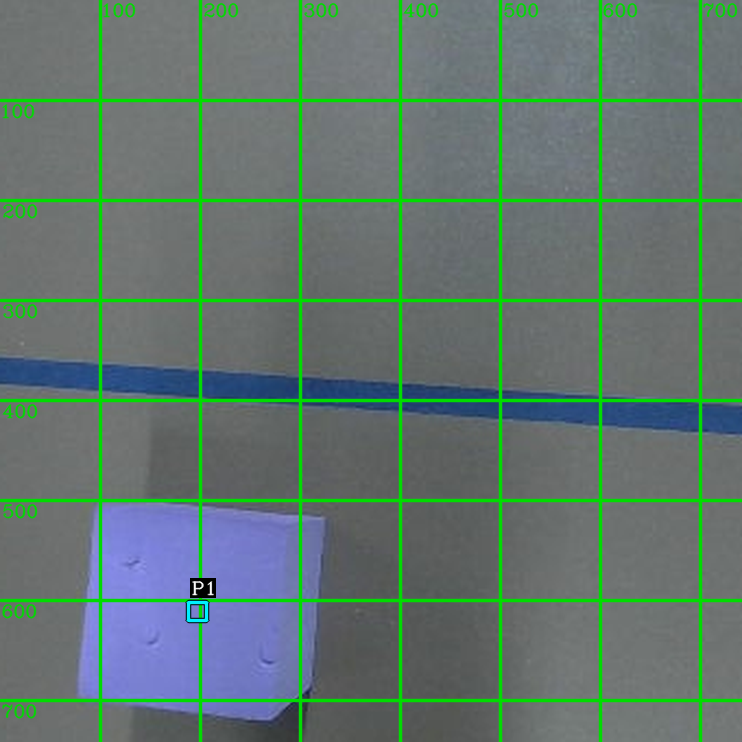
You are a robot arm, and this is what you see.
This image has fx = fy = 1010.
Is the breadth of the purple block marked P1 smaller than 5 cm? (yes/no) no
